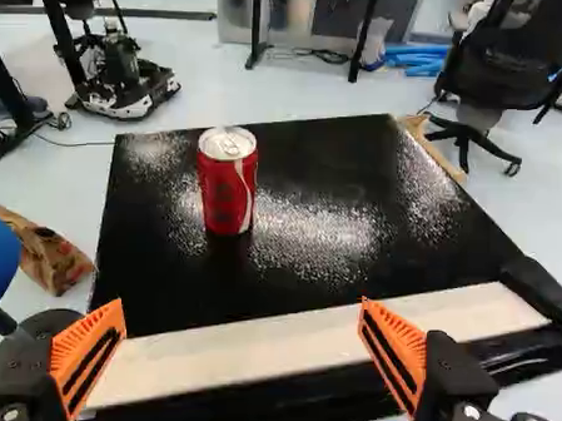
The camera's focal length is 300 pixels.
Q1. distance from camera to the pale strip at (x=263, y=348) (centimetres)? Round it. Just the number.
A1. 26

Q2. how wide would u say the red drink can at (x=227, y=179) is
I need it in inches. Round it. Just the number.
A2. 2

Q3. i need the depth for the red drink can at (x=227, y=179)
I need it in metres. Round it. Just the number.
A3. 0.29

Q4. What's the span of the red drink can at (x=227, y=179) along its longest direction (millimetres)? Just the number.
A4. 116

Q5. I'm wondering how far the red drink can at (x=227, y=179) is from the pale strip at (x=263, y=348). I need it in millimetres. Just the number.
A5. 158

